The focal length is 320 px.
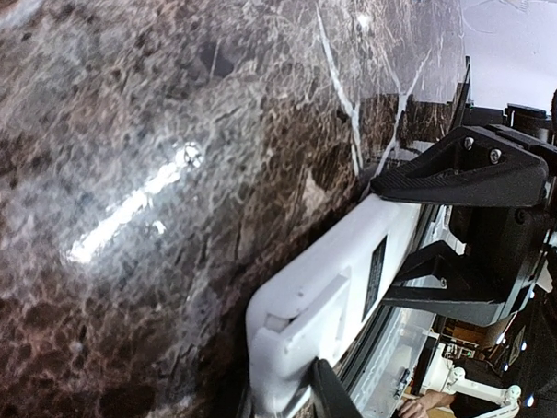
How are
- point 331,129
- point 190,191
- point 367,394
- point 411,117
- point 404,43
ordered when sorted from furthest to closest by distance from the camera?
1. point 367,394
2. point 411,117
3. point 404,43
4. point 331,129
5. point 190,191

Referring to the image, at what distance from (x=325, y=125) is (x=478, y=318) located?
13.4 cm

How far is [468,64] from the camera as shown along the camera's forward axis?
1.557 ft

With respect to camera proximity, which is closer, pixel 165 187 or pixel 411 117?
pixel 165 187

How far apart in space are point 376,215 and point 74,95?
10.4 centimetres

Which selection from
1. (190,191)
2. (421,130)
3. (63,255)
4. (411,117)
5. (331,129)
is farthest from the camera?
(421,130)

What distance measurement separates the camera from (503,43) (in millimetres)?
429

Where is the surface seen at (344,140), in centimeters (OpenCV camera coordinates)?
(2.5, -2.6, 11.7)

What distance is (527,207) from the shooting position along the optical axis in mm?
120

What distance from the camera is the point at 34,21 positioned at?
0.106 ft

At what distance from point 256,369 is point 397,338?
25.4 cm

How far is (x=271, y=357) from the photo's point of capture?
0.230ft

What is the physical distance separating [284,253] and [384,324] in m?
0.18

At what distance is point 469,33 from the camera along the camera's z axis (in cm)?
45.5

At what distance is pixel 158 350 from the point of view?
2.58 inches

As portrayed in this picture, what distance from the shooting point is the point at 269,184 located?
0.284ft

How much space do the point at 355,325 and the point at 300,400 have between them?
0.04 m

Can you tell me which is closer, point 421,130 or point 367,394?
point 421,130

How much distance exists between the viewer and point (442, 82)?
27.0 cm

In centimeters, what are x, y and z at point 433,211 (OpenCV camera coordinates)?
(15.9, 0.3, 30.0)

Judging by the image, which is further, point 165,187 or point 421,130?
point 421,130

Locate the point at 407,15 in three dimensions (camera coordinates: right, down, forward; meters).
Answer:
(0.080, -0.120, 0.160)

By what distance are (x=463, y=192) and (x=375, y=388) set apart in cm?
23.1
